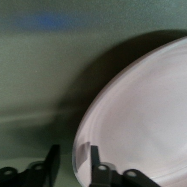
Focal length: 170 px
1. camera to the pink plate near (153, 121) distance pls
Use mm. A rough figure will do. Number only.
165
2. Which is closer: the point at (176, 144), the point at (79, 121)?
point at (79, 121)
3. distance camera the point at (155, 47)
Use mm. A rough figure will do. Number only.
131
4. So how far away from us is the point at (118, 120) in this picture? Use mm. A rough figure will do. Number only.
153
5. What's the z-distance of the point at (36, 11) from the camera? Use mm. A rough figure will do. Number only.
99
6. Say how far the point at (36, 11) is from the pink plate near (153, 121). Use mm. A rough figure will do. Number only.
136
